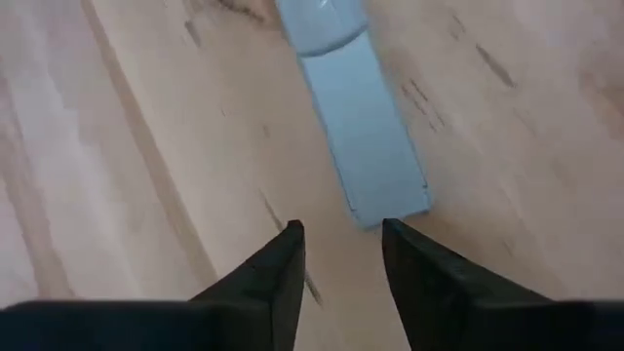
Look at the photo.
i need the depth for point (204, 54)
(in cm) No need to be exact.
17 cm
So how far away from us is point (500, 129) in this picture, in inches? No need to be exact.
5 in
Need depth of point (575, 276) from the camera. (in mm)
120 mm
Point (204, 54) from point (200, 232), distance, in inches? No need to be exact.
4 in
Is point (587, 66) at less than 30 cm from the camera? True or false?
true
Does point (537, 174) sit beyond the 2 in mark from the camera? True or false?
true
